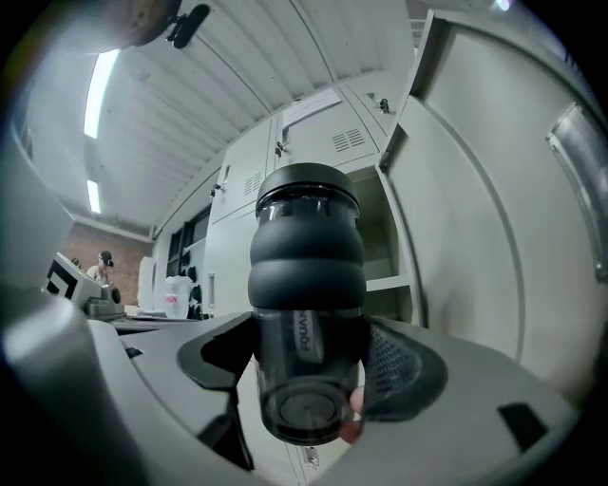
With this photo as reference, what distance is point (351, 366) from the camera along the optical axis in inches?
3.26

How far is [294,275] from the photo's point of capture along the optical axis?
81 millimetres

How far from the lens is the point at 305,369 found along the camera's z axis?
2.85 inches

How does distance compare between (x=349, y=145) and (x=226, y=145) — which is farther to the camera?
(x=226, y=145)

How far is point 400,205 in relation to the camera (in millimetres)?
218

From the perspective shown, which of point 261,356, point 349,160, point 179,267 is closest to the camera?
point 261,356

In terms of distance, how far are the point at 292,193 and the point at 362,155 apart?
0.866 feet

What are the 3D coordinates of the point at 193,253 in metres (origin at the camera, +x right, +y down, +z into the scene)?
(-2.100, 0.192, 2.272)

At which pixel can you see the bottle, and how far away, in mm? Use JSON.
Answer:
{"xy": [307, 314], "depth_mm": 77}

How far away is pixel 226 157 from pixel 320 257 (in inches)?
30.88

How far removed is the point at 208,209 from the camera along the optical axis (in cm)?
238.5

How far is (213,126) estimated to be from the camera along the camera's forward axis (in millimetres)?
1277

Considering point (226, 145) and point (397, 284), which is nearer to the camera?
point (397, 284)

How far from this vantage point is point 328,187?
0.10m

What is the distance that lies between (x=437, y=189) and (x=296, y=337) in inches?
8.10

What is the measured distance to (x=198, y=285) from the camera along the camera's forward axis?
195.1cm

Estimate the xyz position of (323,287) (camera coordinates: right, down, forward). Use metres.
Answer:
(0.010, 0.025, 0.080)

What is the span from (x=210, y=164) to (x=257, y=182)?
206.8 centimetres
